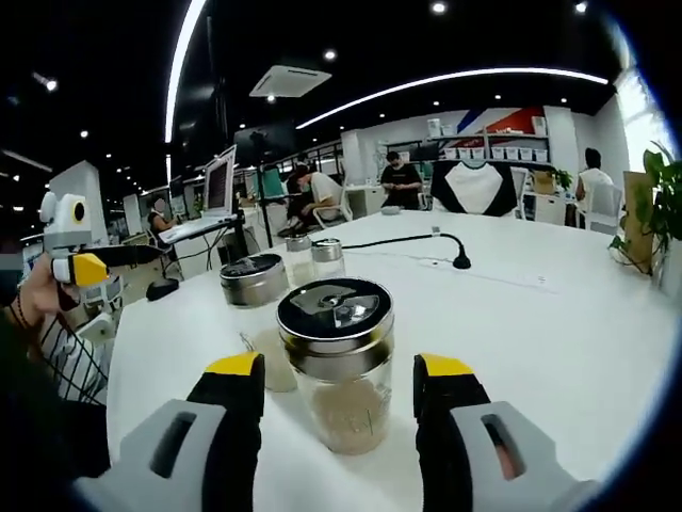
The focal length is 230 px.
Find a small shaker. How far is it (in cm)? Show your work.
Position in the image: (327, 253)
Edge pixels: (314, 260), (342, 256)
Apparent span = √((342 - 314)² + (260 - 256)²) = 28 px
Actual span ≈ 4.1 cm
Depth = focal length × actual span / apparent span = 230 × 4.1 / 28 = 33.7 cm
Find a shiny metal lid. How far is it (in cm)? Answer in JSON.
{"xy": [254, 280], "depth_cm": 14.7}
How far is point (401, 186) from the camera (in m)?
2.988
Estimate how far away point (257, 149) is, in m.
1.701
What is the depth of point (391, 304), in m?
0.092
